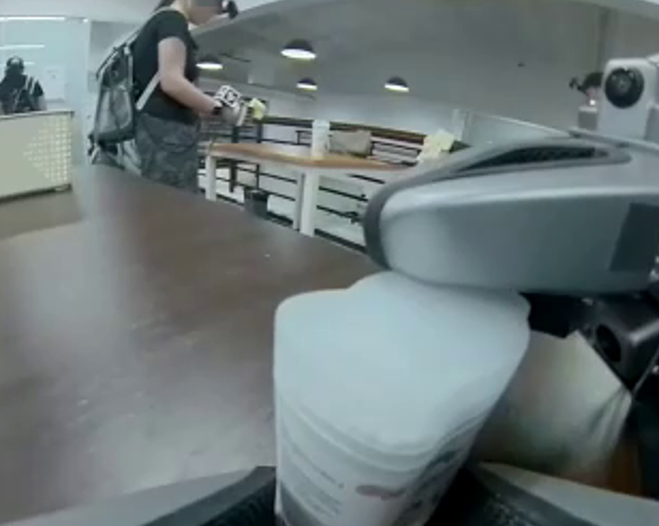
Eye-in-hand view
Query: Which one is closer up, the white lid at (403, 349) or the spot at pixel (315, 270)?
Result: the white lid at (403, 349)
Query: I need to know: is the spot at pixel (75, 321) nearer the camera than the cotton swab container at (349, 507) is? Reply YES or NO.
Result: NO
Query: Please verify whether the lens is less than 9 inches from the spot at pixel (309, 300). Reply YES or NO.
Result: YES
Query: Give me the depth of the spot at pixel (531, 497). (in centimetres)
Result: about 6.4 centimetres
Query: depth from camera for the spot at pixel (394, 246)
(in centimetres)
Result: about 8.1 centimetres
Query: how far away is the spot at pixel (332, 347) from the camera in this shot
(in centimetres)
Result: about 7.5 centimetres
